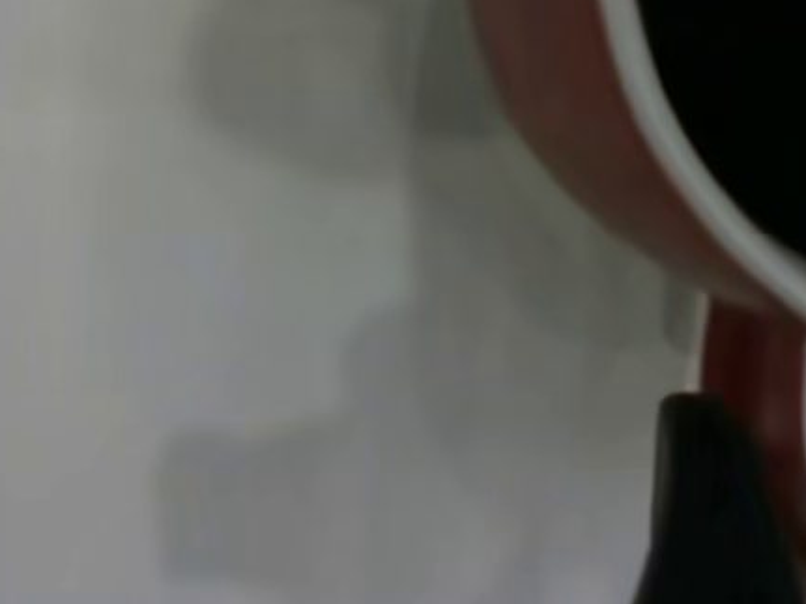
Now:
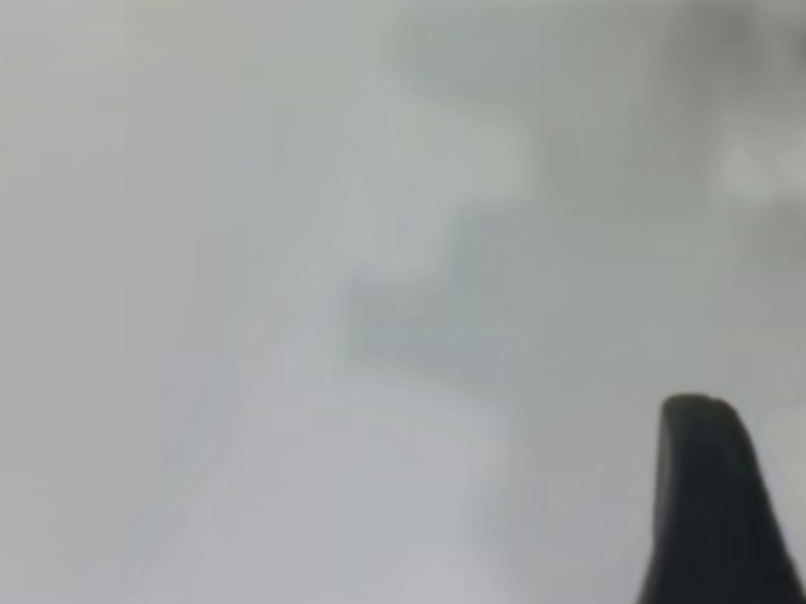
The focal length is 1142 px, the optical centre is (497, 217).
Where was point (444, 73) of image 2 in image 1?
out of view
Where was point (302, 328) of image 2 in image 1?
[49, 124]
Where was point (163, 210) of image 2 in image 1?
out of view
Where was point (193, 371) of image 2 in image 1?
out of view
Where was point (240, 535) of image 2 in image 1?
[75, 510]
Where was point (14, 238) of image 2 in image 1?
out of view
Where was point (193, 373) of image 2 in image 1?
out of view
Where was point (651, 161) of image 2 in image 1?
out of view
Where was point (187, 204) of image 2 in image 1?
out of view
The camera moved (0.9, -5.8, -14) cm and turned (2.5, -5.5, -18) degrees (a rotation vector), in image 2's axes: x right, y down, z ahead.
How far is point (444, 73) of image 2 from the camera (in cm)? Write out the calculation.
Match in image 1: out of view, so can't triangulate
Estimated depth ≈ 31.5 cm
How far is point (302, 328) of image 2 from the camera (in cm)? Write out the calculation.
Match in image 1: (49, 124)
Lens distortion: small
With the camera's turn undone = (49, 124) rotated by (-2.5, 5.5, 18) degrees = (212, 63)
Disparity in y = 63 − 328 = -265 px
Pixels from centre = 63 − 217 = -154 px
Depth = (focal length × move down − pixels from centre × move ahead) ÷ disparity = (1142 × (-5.8) − (-154) × (-14)) ÷ (-265) = (-6623.6 − 2156) ÷ (-265) = -8779.6 ÷ (-265) = 33.1 cm
